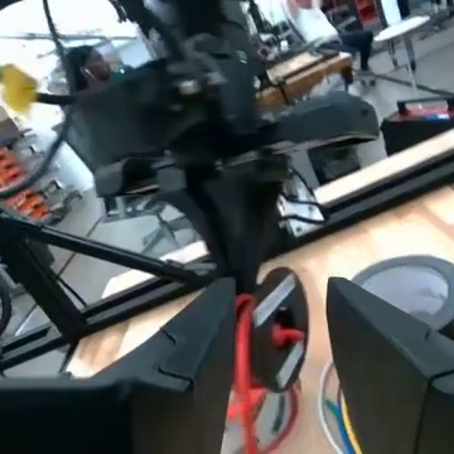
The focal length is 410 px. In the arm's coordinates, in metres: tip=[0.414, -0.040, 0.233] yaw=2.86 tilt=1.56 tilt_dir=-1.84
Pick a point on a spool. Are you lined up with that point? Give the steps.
Spool: at (271, 331)
Going straight down, the gripper lands: below the image
Offset right in the image ~ -0.028 m
Offset up in the image ~ 0.077 m
Image right, in the arm's axes = (cos(yaw), sin(yaw)) = (cos(2.86), sin(2.86)) = (-0.961, 0.278)
Image up, in the arm's axes = (-sin(yaw), cos(yaw)) = (-0.278, -0.961)
Move = offset right * image right + offset up * image up = -0.028 * (-0.961, 0.278) + 0.077 * (-0.278, -0.961) = (0.006, -0.082) m
New position = tip + move = (0.414, -0.040) + (0.006, -0.082) = (0.420, -0.122) m
Distance to move = sqrt(0.006**2 + (-0.082)**2) = 0.082 m
Lined up (within 0.02 m)? 0.082 >= 0.02, so no
